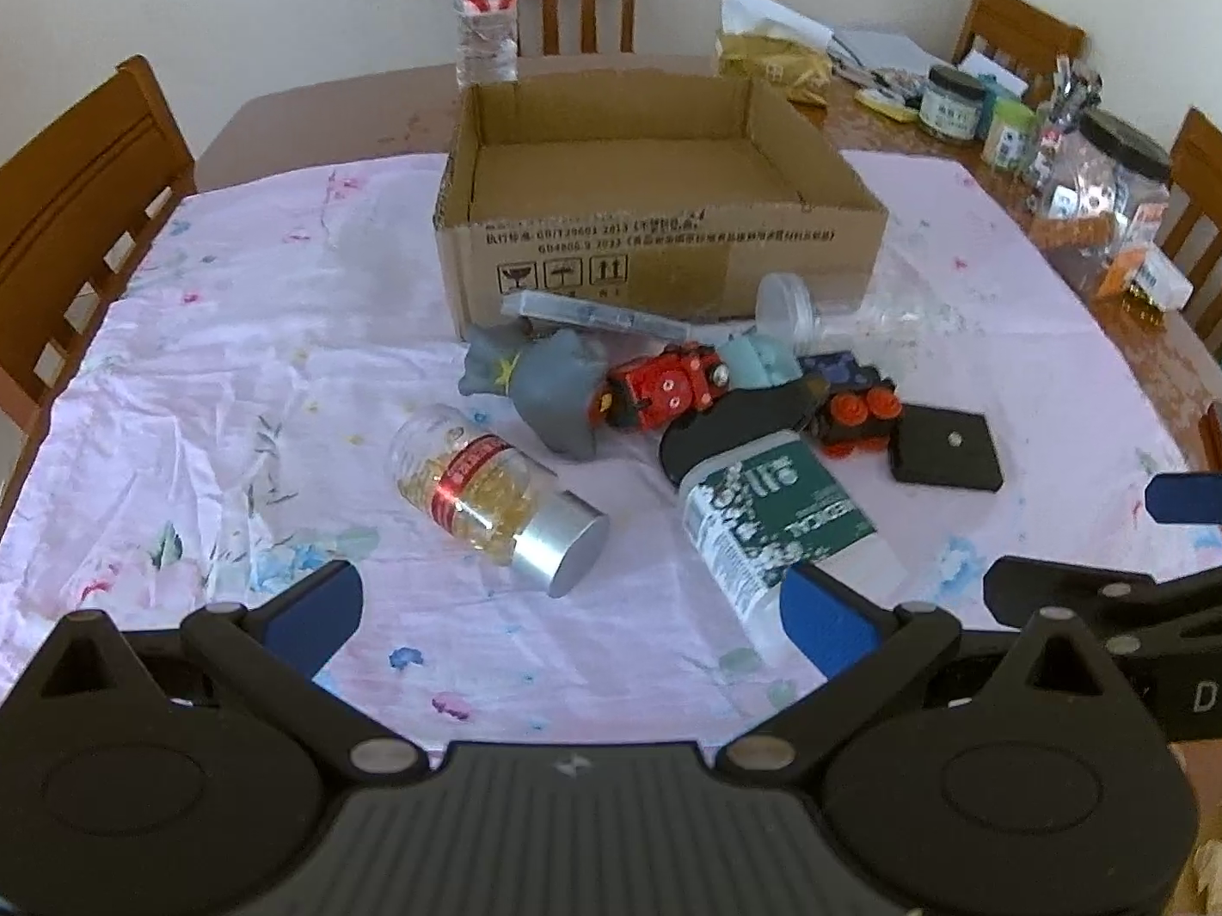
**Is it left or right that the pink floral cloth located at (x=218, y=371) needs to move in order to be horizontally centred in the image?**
right

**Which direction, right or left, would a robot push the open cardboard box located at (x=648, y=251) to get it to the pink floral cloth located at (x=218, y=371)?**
left

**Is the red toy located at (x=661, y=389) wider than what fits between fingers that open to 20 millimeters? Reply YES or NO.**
YES

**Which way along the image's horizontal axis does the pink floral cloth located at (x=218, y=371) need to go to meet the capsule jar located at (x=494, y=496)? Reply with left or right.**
right

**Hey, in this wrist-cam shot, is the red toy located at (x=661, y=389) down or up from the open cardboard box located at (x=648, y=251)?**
down

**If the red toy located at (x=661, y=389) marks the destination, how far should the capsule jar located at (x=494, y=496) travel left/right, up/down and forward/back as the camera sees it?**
70 millimeters to the right, 43 millimeters up, 34 millimeters forward

